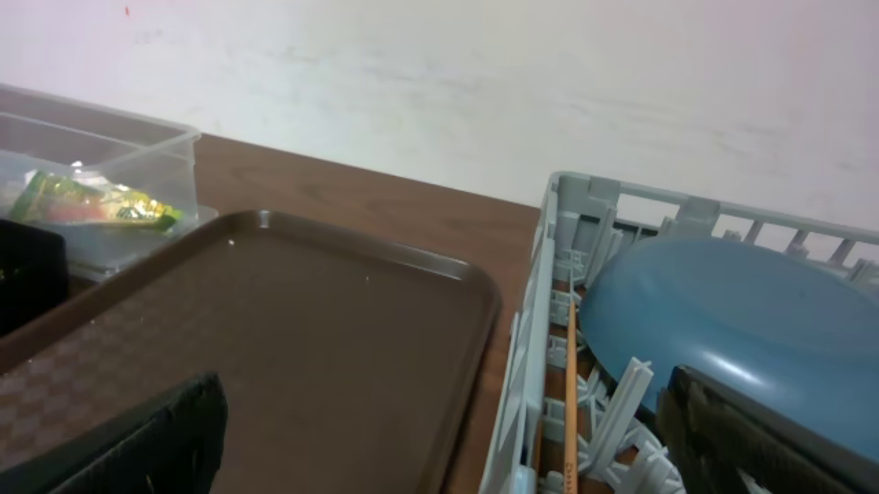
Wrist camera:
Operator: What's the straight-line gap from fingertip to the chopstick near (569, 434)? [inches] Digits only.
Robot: 8.1
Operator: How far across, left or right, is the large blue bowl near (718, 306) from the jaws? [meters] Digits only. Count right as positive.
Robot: +0.166
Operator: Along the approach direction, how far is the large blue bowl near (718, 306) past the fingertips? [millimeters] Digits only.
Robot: 151
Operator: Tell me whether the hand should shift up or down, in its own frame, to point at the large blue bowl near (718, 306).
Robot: down
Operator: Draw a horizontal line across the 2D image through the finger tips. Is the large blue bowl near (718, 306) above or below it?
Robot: above
